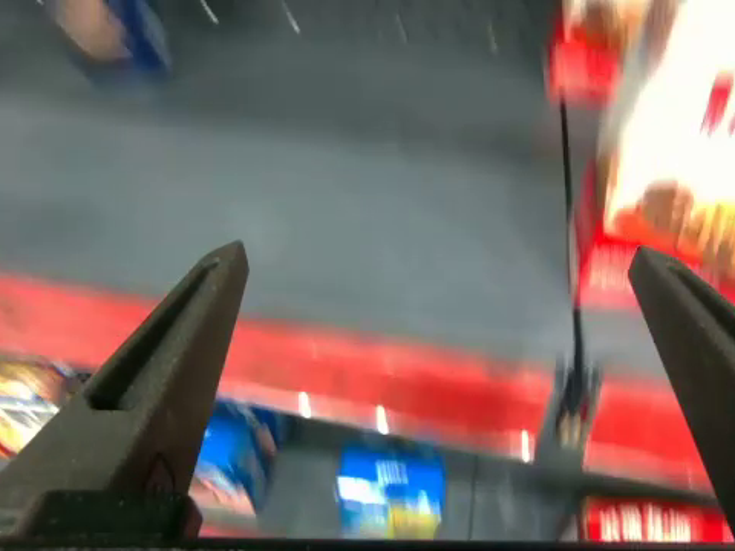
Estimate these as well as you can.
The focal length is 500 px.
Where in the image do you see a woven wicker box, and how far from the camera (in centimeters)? I don't see a woven wicker box.
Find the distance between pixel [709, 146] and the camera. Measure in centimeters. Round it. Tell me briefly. It's roughly 17cm from the lens.
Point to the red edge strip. [378, 375]
